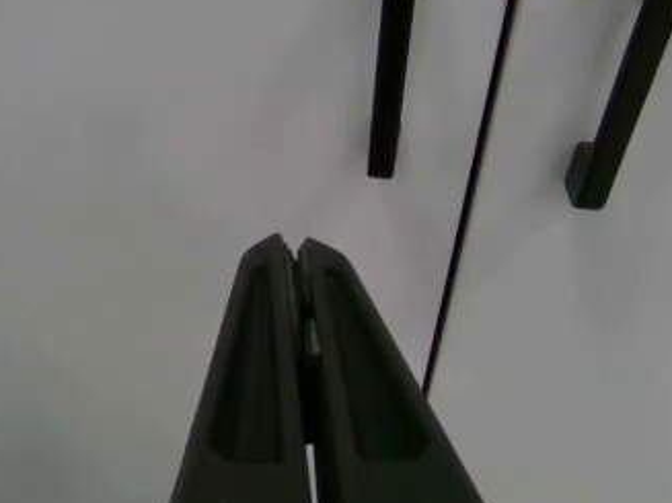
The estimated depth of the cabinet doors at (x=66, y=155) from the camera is 29.8 centimeters.
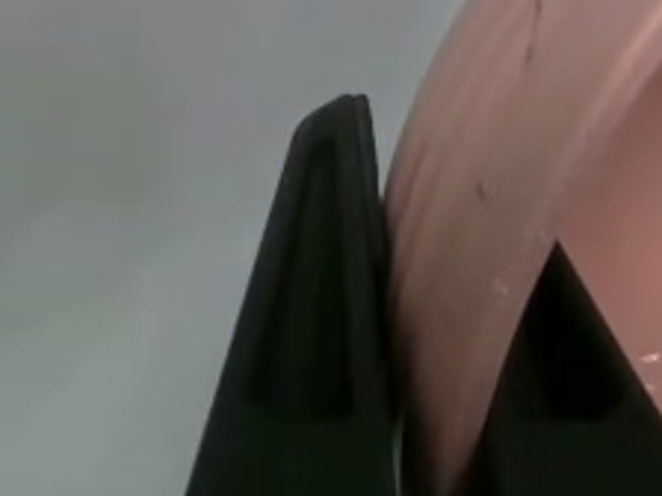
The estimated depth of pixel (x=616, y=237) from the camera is 13.6 centimeters.
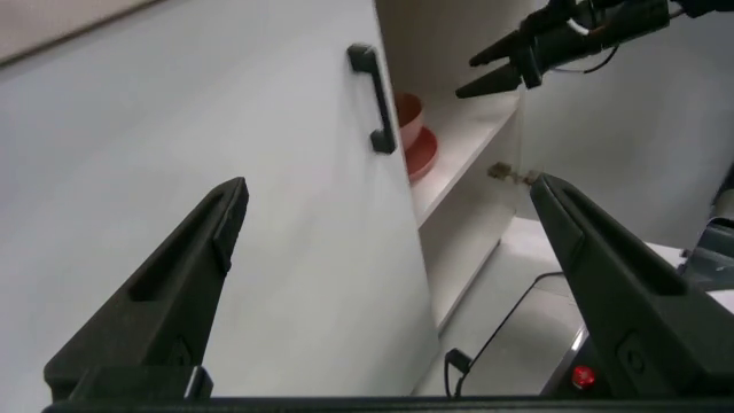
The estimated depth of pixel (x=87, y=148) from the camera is 16.7 centimeters.
